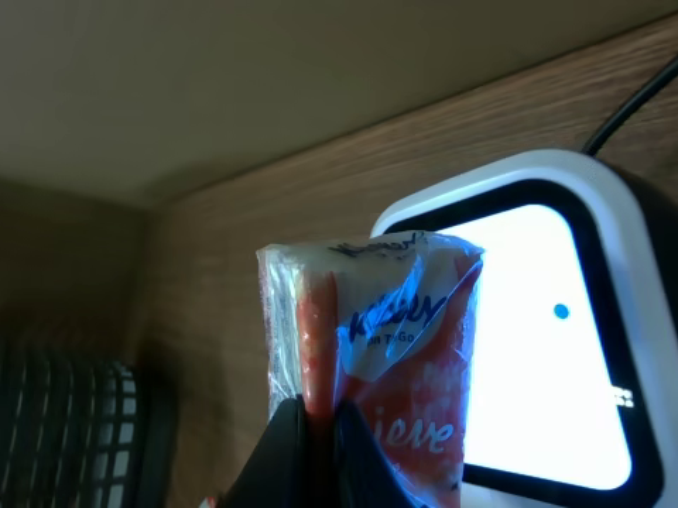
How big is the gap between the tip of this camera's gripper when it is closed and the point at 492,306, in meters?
0.063

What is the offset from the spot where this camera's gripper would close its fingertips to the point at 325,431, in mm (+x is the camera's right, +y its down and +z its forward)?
(2, -2, -10)

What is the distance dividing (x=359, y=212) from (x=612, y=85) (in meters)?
0.162

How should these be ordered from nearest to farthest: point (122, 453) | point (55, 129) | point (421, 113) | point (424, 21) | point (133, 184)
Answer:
point (424, 21) → point (421, 113) → point (55, 129) → point (122, 453) → point (133, 184)

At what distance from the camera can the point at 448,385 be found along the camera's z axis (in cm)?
10.2

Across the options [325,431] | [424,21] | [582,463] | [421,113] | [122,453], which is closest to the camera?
[325,431]

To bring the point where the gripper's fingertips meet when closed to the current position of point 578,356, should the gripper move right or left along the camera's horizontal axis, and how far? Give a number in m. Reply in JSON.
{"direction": "right", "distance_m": 0.062}

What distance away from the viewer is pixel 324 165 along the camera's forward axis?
1.174 feet

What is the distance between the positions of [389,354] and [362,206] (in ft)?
0.739

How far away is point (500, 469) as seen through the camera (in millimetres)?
134

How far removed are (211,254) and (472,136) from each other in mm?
350

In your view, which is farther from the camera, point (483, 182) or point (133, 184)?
point (133, 184)

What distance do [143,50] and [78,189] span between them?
0.522 meters

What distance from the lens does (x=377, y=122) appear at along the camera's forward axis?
31.4 centimetres

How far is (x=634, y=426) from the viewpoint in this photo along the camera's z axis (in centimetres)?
10.5

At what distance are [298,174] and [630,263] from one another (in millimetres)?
310

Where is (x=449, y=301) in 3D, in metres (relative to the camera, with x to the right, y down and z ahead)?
(0.023, 0.010, 0.097)

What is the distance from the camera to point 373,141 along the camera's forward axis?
31.3 centimetres

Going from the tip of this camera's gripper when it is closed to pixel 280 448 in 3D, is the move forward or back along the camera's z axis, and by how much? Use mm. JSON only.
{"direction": "back", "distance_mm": 25}

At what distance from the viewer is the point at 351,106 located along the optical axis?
0.303 m

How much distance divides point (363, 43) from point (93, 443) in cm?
46.9

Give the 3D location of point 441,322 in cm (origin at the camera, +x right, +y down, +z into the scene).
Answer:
(2.1, 1.4, 9.7)

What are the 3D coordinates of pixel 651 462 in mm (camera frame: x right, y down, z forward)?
(69, 46, 103)

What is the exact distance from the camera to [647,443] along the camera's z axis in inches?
4.07

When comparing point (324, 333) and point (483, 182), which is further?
point (483, 182)

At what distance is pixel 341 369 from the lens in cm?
8.8

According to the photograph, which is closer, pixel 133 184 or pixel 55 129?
pixel 55 129
